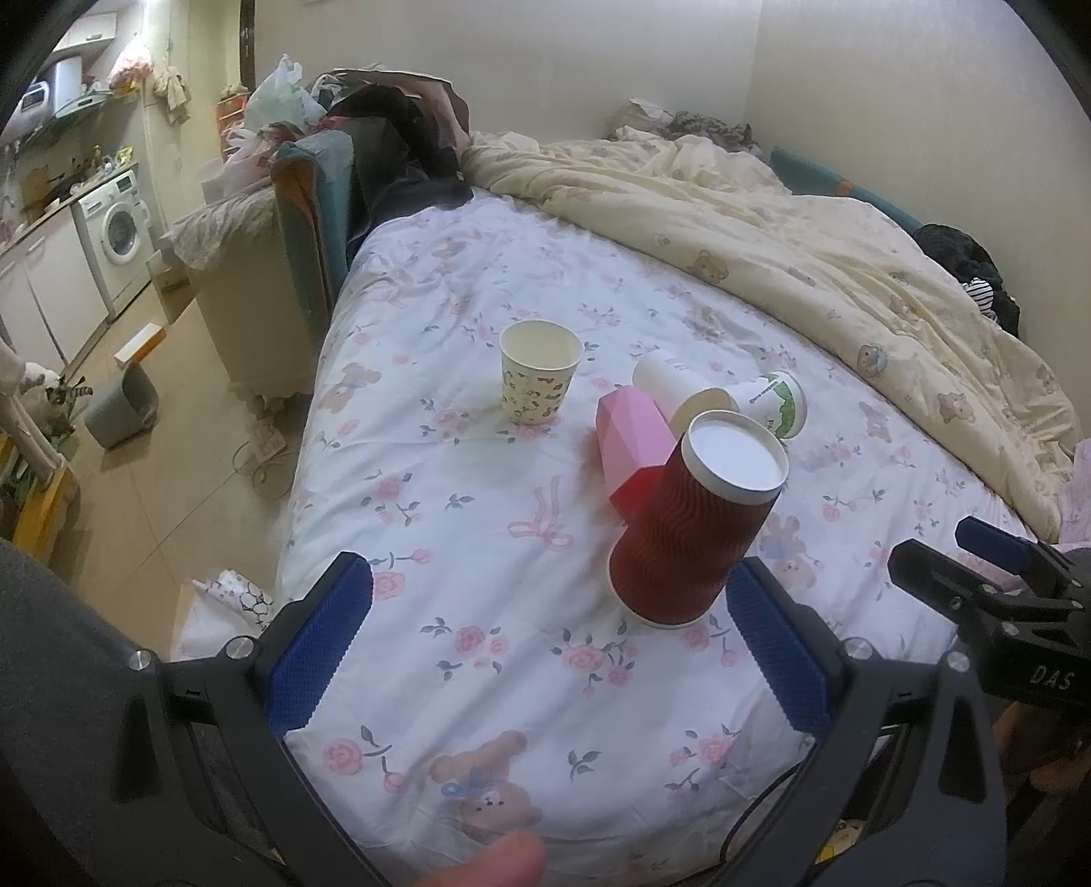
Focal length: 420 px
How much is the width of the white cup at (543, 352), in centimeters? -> ~5.7 centimeters.
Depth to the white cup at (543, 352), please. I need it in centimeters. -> ~33.9 centimeters.
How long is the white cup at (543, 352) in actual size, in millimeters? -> ~91 millimeters.
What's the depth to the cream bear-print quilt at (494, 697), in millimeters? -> ~202 millimeters.
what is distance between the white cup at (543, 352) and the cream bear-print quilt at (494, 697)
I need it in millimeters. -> ~256 millimeters.
